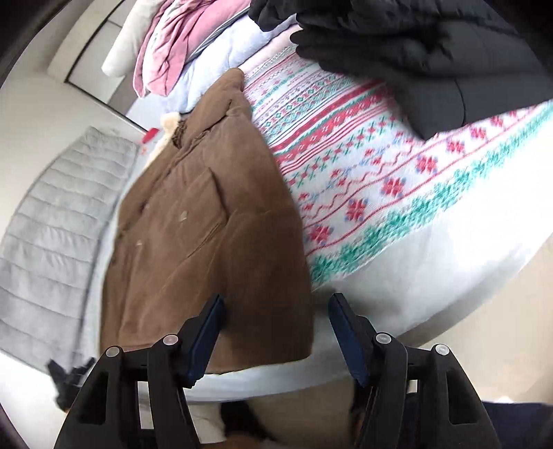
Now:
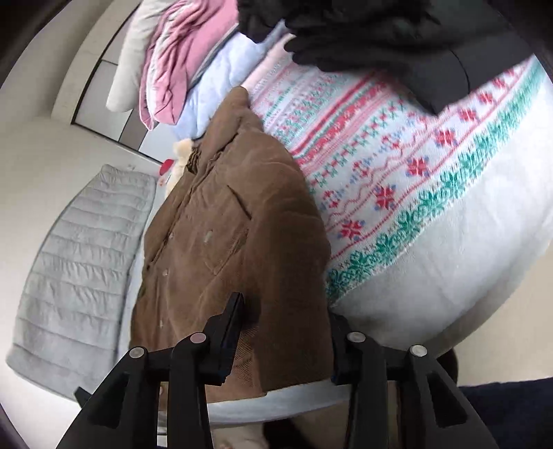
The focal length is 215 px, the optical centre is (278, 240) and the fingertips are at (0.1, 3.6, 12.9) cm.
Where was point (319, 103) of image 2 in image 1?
[312, 102]
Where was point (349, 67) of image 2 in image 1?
[349, 73]
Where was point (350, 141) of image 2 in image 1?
[334, 147]
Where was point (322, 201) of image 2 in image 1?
[297, 202]
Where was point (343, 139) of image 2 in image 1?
[328, 143]
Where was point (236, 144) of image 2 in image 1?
[223, 127]
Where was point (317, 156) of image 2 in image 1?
[299, 156]
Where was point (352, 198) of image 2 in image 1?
[326, 204]
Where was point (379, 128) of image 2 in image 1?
[364, 140]
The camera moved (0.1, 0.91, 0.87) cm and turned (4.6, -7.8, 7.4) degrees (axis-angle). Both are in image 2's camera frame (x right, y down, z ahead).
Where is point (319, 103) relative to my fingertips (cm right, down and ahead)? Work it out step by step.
Match in image 1: (312, 102)
Lens distortion: too large to triangulate
Depth ≈ 21.6 cm
Right of the camera ≈ 5.0 cm
Down from the camera ≈ -16.6 cm
From the fingertips = (right, down, depth) − fingertips = (5.0, -16.6, 21.6) − (0.1, 3.6, 12.9) = (4.9, -20.2, 8.7) cm
Between the fingers? no
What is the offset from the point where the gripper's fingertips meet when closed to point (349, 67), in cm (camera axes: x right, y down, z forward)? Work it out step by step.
Match in image 1: (349, 73)
Lens distortion: too large to triangulate
Depth ≈ 18.3 cm
Right of the camera ≈ 8.5 cm
Down from the camera ≈ -20.7 cm
From the fingertips = (right, down, depth) − fingertips = (8.5, -20.7, 18.3) − (0.1, 3.6, 12.9) = (8.4, -24.3, 5.4) cm
Between the fingers? no
